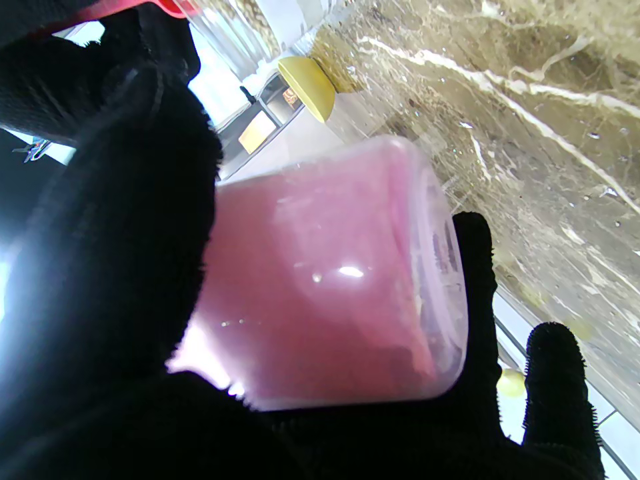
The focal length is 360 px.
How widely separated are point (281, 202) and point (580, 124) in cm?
12.4

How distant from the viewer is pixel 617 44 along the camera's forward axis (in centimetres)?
9.8

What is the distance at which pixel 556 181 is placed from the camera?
0.173 m

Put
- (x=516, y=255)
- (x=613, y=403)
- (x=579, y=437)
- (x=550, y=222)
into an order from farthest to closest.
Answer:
1. (x=613, y=403)
2. (x=516, y=255)
3. (x=550, y=222)
4. (x=579, y=437)

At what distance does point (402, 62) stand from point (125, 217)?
0.219m

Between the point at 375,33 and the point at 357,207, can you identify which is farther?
the point at 375,33

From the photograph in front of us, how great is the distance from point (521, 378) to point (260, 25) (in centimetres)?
61.3

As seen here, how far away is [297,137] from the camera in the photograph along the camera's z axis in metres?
0.955

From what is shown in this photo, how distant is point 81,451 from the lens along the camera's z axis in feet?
0.155

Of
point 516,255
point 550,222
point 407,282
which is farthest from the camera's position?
point 516,255

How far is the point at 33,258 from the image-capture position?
0.059 meters

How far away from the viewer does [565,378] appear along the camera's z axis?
12.7 cm

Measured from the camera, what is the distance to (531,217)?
22.7 cm

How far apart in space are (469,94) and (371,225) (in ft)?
0.498

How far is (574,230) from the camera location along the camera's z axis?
0.192 meters

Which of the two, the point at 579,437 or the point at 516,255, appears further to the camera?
the point at 516,255

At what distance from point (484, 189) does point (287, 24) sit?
18.6cm

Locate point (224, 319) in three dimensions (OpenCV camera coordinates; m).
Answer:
(-0.022, 0.019, 0.088)

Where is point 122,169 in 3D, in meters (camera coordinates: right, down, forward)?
(-0.033, -0.012, 0.064)

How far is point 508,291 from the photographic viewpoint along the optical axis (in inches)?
16.22

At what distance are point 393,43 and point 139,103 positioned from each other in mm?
197

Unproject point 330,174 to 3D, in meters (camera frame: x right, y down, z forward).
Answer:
(0.003, -0.015, 0.083)

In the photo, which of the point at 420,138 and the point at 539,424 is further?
the point at 420,138
